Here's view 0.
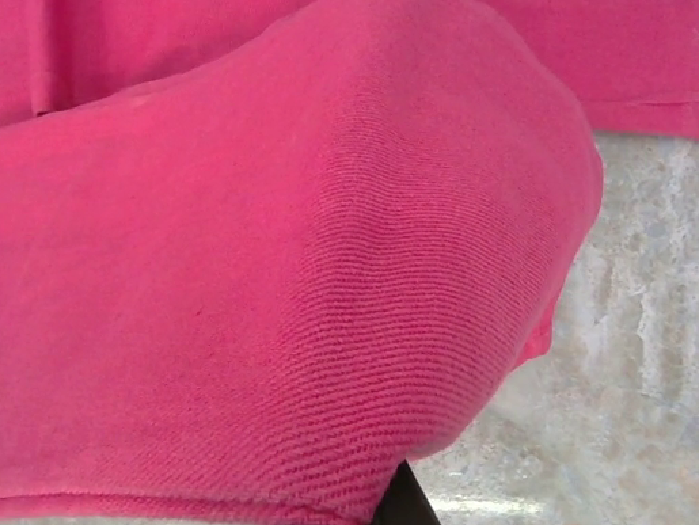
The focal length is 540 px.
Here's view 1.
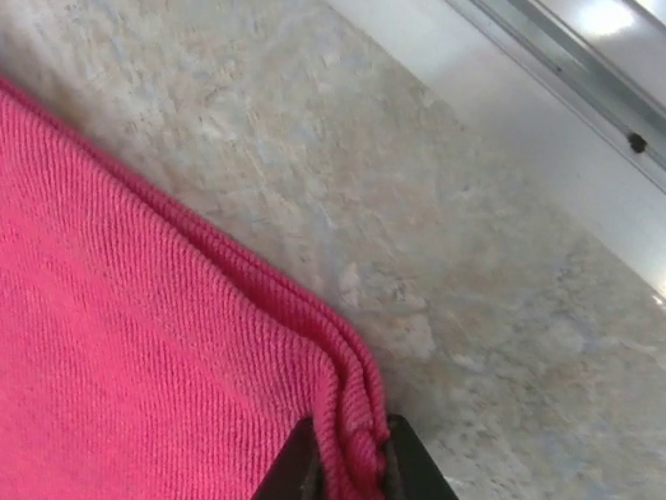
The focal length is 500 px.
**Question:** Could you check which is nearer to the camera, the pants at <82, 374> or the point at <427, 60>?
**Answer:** point at <427, 60>

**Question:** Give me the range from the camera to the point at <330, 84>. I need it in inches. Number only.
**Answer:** 3.5

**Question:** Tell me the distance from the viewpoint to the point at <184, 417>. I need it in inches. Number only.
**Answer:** 4.2

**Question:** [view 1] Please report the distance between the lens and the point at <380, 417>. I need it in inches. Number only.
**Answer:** 3.4

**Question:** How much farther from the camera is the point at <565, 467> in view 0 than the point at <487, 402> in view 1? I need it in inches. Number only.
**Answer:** 9.3

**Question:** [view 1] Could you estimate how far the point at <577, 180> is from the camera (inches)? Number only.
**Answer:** 3.2

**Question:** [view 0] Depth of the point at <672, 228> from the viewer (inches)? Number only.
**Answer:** 13.1

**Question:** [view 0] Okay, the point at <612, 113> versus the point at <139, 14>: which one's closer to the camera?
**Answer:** point at <612, 113>

